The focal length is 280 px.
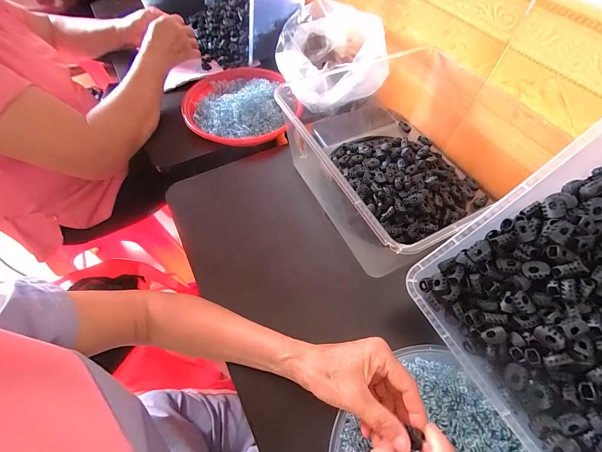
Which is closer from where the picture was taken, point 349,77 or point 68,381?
point 68,381

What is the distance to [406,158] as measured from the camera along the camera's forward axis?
0.470 meters

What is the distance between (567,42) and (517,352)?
14.19 inches

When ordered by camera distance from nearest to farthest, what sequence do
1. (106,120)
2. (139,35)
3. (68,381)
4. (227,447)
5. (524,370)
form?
(68,381)
(524,370)
(227,447)
(106,120)
(139,35)

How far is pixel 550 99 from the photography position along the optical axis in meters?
0.369

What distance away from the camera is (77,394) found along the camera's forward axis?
216mm

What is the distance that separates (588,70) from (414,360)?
1.277ft

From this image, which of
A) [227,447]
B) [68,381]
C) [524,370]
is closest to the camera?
[68,381]

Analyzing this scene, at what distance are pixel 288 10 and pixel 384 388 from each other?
73.6 cm

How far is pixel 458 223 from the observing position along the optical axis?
0.282 m

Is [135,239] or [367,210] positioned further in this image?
[135,239]

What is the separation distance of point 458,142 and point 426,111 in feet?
0.274

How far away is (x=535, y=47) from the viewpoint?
361mm

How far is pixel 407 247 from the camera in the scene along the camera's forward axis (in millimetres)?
268

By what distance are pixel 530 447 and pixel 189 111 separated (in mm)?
664

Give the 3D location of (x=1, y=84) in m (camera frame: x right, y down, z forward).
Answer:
(-0.431, -0.203, 0.404)

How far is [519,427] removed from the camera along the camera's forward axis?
9.76 inches

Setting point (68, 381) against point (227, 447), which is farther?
point (227, 447)

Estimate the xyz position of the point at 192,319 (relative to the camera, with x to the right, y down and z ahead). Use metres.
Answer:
(-0.121, 0.104, 0.314)

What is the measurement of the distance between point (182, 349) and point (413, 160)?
1.442 ft

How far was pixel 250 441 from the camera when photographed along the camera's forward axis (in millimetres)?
439

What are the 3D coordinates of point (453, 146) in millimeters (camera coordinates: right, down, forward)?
(288, -149, 529)

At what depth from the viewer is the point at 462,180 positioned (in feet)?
1.573
